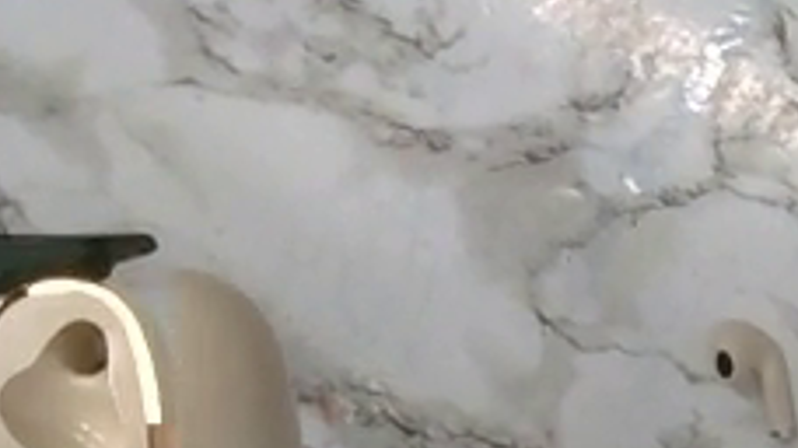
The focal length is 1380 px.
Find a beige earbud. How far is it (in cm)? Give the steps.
Location: (747, 358)
Endpoints: (716, 326), (795, 410)
Size in pixels = sqrt((795 - 716)^2 + (410 - 326)^2) = 115 px
Physical size ≈ 2.8 cm
Distance = focal length * physical size / size in pixels = 1380 * 2.8 / 115 = 33.6 cm
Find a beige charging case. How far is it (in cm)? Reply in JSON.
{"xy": [148, 400], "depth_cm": 17.1}
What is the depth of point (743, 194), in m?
0.350
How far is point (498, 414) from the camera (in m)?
0.372
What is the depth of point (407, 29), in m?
0.392
